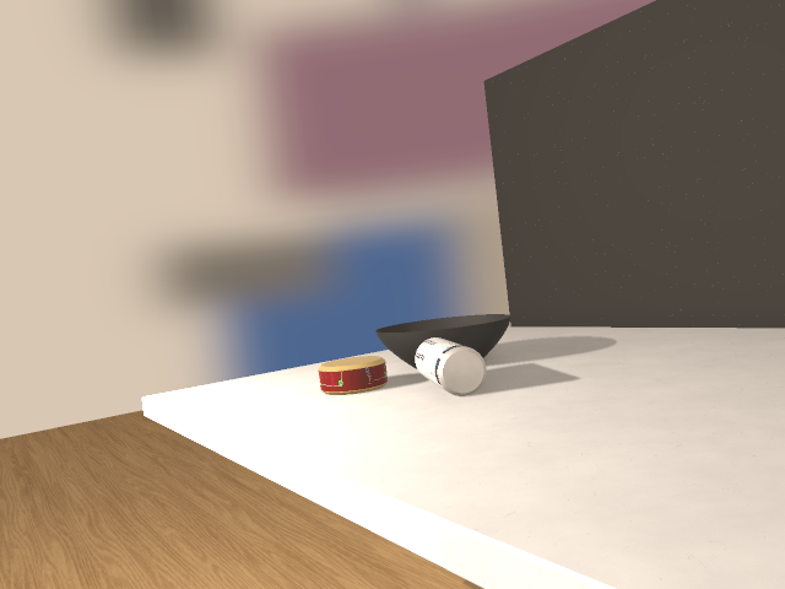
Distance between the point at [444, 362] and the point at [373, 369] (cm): 13.2cm
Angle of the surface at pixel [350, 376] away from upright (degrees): 1°
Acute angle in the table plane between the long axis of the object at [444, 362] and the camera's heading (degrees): 9°
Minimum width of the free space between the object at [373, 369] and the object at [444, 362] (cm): 3.7cm
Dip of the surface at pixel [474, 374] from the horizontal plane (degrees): 90°
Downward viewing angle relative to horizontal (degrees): 2°
